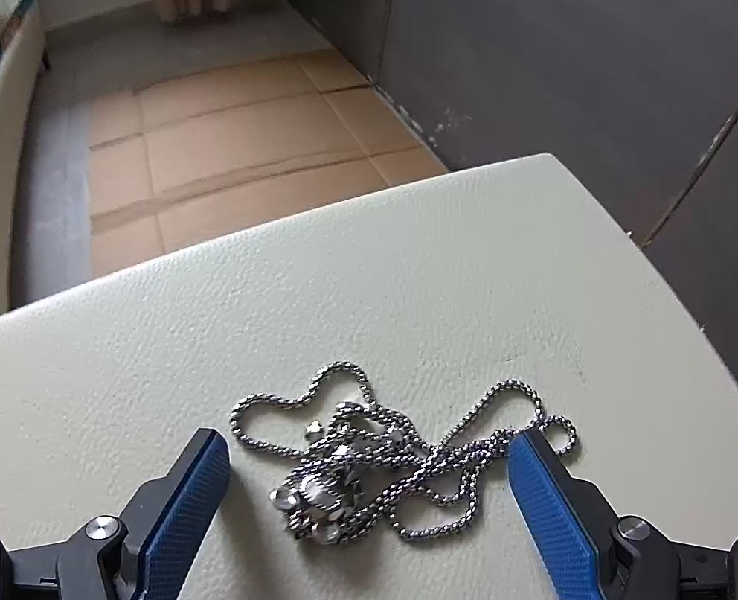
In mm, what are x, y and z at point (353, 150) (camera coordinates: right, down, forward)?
(-32, -300, 888)

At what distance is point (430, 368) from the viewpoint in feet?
0.464

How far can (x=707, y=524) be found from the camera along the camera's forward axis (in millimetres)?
115

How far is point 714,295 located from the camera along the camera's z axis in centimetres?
44.2

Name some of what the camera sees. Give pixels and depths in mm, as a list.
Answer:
- cream textured tabletop [289, 302]: 149 mm

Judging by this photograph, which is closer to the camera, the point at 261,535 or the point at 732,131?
the point at 261,535

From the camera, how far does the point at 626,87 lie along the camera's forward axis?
0.468m

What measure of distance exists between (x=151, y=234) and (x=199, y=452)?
722mm

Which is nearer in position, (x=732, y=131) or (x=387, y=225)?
(x=387, y=225)

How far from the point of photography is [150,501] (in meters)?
0.075

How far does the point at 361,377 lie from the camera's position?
0.447 feet

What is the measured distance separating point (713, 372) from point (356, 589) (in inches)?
6.34

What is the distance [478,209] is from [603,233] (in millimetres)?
60

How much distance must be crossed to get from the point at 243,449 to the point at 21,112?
1016 mm

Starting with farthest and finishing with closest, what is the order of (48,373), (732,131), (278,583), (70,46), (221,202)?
(70,46)
(221,202)
(732,131)
(48,373)
(278,583)

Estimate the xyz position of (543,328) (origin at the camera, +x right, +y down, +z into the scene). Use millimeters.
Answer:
(62, 10, 154)

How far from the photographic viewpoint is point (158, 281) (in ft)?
0.484

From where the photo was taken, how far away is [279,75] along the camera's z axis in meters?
1.041
